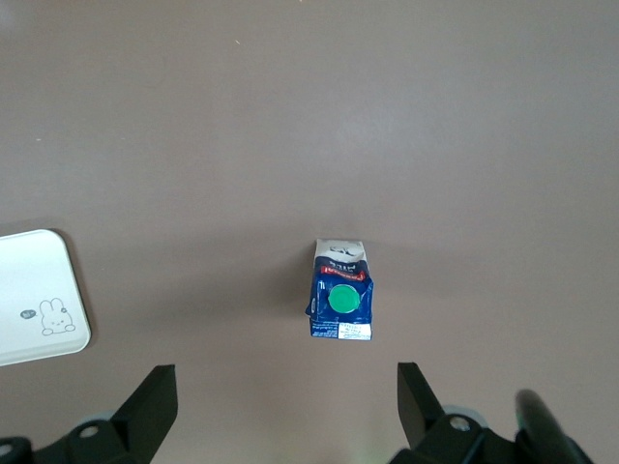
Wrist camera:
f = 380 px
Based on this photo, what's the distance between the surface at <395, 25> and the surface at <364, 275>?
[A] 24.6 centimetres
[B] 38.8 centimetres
B
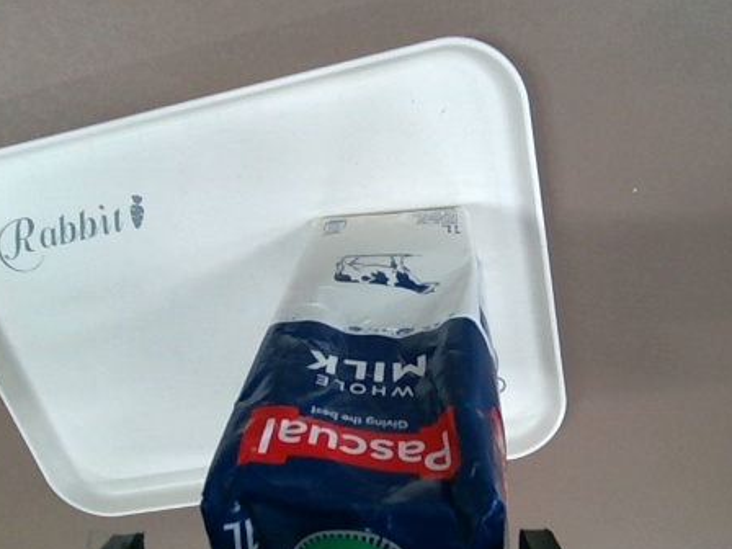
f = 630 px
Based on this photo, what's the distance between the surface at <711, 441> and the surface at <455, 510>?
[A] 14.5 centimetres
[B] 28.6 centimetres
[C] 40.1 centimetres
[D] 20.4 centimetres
B
